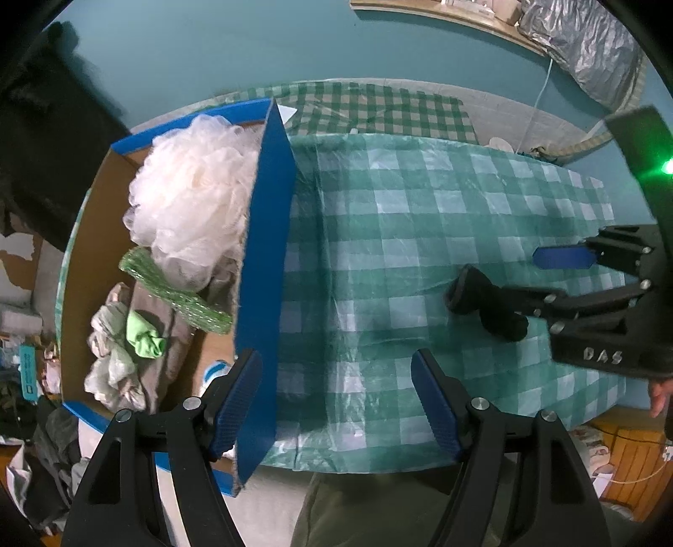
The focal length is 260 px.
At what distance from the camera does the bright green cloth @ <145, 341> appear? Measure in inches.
7.8 in
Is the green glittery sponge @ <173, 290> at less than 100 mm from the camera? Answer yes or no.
no
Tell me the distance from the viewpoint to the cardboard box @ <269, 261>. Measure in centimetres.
20.1 cm
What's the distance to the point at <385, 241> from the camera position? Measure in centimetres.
25.7 cm
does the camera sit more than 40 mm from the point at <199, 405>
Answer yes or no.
yes
